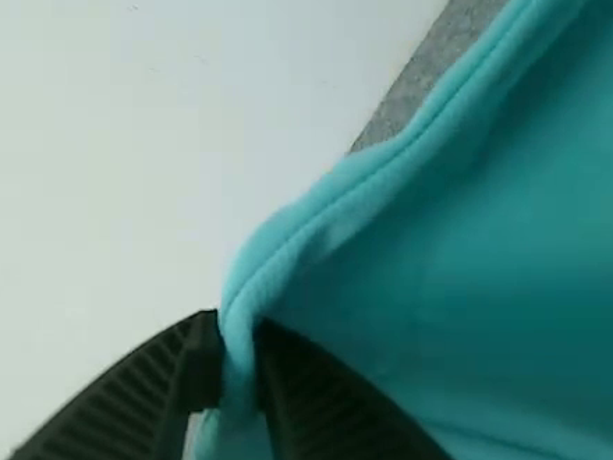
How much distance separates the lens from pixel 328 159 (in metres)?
0.479

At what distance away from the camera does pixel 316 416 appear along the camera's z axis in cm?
10.1

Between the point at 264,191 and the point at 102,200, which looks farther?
the point at 264,191

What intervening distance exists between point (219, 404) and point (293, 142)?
14.00 inches

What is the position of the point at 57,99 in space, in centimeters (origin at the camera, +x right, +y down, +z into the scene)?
(-15.7, -8.2, 38.8)

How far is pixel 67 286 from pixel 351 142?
24.0 centimetres

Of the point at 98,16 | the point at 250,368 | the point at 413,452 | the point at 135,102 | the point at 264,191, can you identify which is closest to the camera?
the point at 413,452

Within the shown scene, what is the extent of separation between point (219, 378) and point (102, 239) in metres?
0.358

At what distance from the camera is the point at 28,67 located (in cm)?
37.2

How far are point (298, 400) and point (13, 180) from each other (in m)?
0.363

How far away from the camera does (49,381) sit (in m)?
0.511

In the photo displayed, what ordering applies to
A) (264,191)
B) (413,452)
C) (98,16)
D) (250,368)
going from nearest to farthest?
(413,452), (250,368), (98,16), (264,191)

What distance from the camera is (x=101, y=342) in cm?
50.7

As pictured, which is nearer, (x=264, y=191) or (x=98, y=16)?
(x=98, y=16)

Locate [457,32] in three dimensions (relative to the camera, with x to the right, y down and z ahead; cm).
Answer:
(10.0, -13.1, 42.3)

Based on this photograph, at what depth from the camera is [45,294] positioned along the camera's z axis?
1.517ft

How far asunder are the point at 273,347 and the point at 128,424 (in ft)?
0.109

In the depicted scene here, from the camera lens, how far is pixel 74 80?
0.386 metres

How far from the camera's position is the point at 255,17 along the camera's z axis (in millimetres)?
409

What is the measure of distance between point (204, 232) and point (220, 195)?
1.31 inches

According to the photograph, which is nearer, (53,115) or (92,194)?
(53,115)

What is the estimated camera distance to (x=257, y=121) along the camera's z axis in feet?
1.468

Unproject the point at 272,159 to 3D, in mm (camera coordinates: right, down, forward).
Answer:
(-25, -53, 467)
